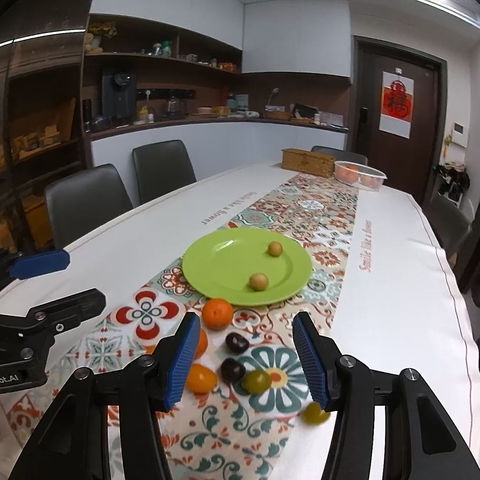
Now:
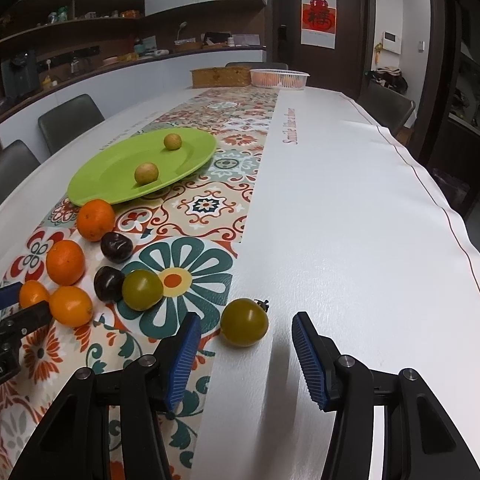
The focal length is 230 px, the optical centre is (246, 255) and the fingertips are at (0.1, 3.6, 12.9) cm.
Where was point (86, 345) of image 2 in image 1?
[204, 404]
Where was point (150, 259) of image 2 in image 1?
[260, 358]
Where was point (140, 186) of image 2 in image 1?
[252, 293]
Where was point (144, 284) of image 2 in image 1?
[261, 379]
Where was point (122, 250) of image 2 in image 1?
[243, 348]
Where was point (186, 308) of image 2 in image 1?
[281, 397]
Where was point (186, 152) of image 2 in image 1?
[286, 265]
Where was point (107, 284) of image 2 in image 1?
[233, 371]
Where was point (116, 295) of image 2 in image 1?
[236, 379]
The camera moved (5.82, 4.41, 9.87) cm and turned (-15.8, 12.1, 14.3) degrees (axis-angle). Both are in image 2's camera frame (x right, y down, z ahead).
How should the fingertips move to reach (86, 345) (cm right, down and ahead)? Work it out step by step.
Same point in image 1: (204, 404)
Lens distortion: too large to triangulate
Estimated depth ≈ 12.5 cm
Right of the camera ≈ -11.4 cm
Down from the camera ≈ 6.4 cm
From the fingertips = (right, down, depth) - fingertips = (-11.4, 6.4, 12.5) - (0.1, 3.6, 12.9) = (-11.5, 2.8, -0.4) cm
Is that point where the fingertips would close? no
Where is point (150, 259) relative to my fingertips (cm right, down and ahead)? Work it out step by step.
Same point in image 1: (260, 358)
Lens distortion: too large to triangulate
Estimated depth ≈ 17.5 cm
Right of the camera ≈ -7.8 cm
Down from the camera ≈ 0.4 cm
From the fingertips = (right, down, depth) - fingertips = (-7.8, 0.4, 17.5) - (0.1, 3.6, 12.9) = (-7.9, -3.2, 4.6) cm
Is that point where the fingertips would close? no
